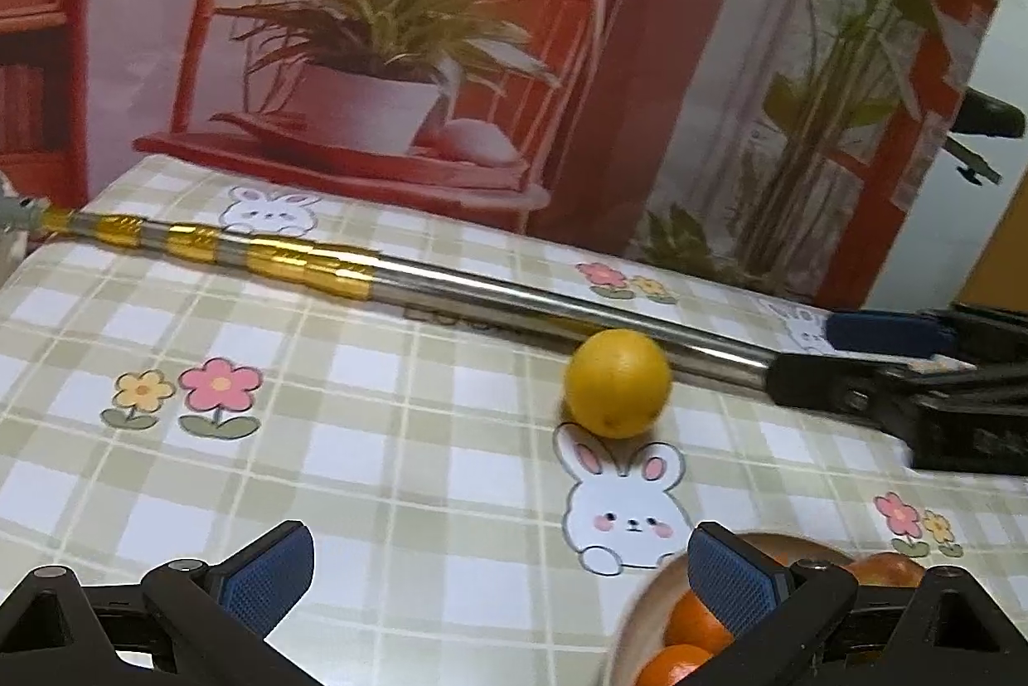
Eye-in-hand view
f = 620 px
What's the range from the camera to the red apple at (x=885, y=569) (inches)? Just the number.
8.2
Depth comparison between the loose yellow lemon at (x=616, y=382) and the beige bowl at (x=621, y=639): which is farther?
loose yellow lemon
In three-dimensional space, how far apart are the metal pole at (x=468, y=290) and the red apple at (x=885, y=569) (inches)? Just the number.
10.2
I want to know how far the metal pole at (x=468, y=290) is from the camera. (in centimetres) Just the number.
34.8
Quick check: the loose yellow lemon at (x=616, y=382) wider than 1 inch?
Yes
